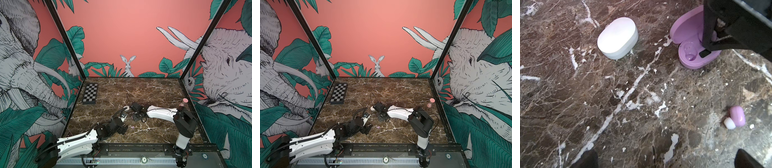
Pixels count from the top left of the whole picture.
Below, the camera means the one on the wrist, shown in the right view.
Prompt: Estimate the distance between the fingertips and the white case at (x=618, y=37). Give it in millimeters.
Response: approximately 151 millimeters

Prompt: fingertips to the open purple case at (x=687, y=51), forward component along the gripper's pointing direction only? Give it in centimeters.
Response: approximately 11.8 centimeters

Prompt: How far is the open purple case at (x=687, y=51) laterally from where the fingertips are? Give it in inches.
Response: 1.3 inches right

